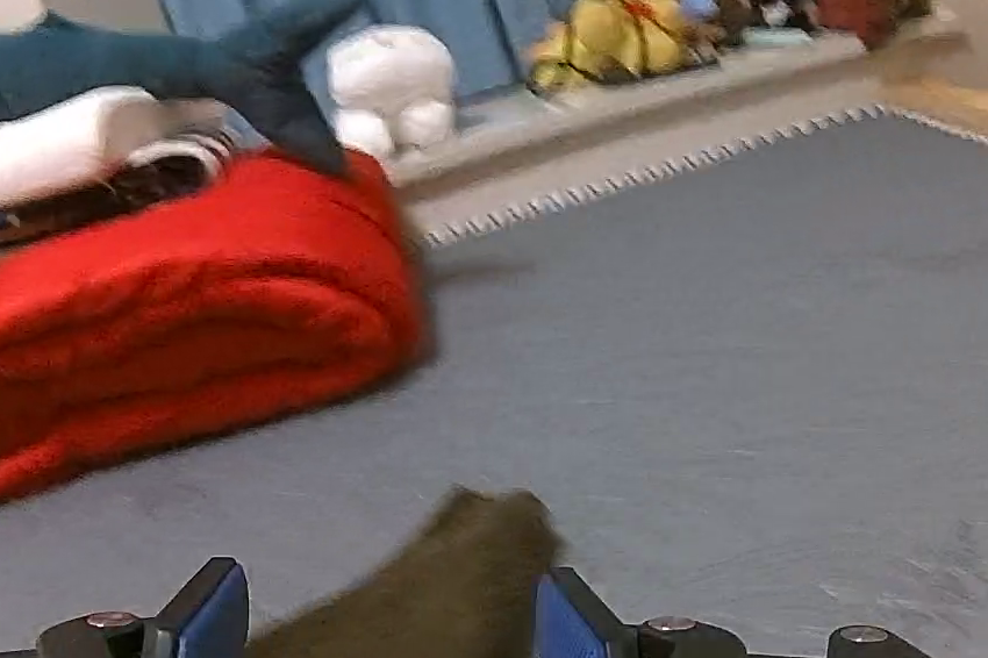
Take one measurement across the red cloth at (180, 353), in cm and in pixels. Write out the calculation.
Physical span ≈ 26.3 cm
Edges: (138, 214), (205, 435)
Apparent span = sqrt((205 - 138)^2 + (435 - 214)^2) = 231 px
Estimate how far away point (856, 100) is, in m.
1.270
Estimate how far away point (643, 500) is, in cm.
57.7
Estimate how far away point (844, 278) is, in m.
0.767
